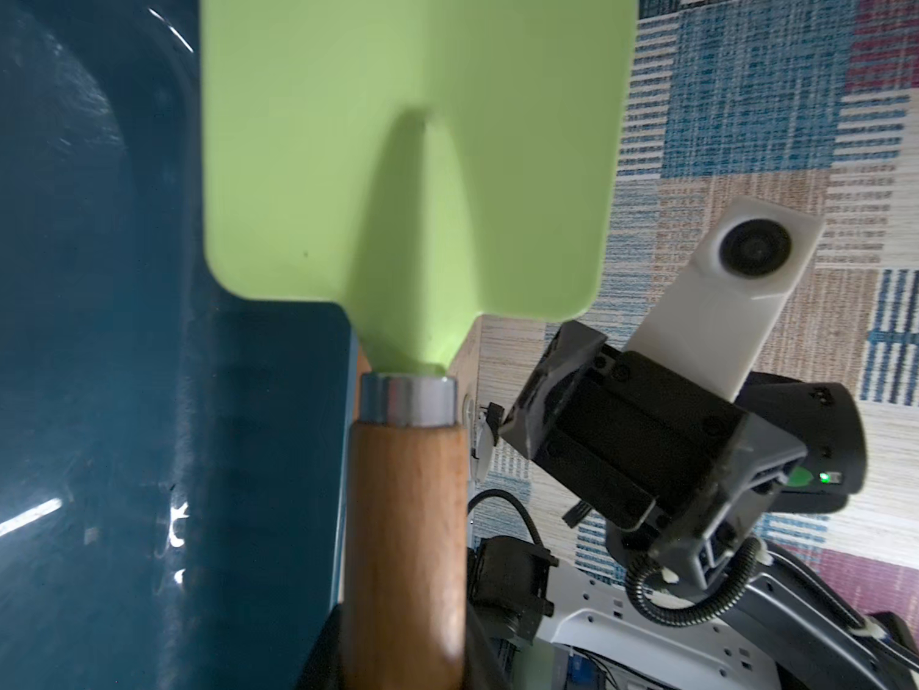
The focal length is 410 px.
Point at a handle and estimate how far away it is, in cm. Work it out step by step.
Position in the image: (403, 651)
Opposite edges: (345, 552), (465, 555)
Apparent size = sqrt((465 - 345)^2 + (555 - 552)^2) = 120 px
Physical size: about 2.0 cm
Distance = focal length * physical size / apparent size = 410 * 2.0 / 120 = 6.8 cm
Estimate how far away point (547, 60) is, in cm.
6.4
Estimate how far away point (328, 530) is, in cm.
17.2
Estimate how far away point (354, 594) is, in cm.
6.8
